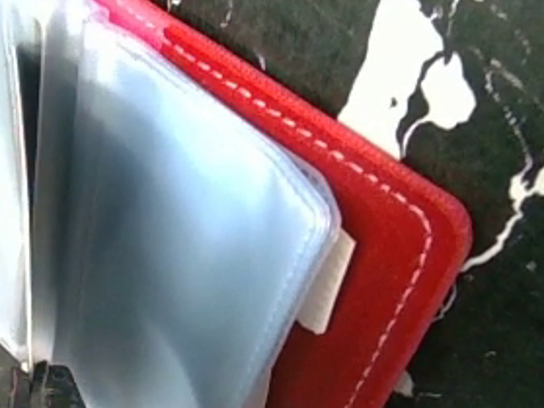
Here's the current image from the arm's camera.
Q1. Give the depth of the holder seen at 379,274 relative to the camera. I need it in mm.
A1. 122 mm

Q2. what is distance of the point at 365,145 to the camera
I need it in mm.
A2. 120 mm

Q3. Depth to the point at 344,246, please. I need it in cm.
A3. 12.4 cm

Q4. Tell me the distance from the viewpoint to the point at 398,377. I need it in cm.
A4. 12.7 cm

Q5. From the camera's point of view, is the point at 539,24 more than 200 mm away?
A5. no

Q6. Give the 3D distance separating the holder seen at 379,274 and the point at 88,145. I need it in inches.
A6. 2.5 in

